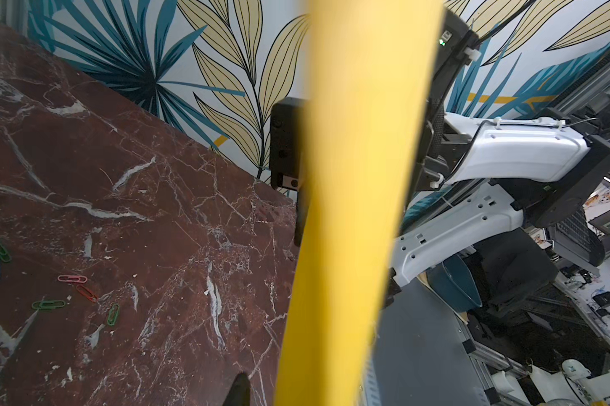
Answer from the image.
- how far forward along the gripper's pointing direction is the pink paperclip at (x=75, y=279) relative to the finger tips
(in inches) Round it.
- about 8 inches
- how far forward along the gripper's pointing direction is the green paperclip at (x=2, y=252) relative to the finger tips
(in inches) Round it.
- about 8 inches
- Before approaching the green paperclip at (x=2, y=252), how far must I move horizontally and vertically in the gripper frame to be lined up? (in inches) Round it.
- left 12 inches, down 3 inches
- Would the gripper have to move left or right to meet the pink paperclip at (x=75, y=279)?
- left
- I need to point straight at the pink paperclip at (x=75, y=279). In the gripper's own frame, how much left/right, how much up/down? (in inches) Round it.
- left 9 inches, down 5 inches
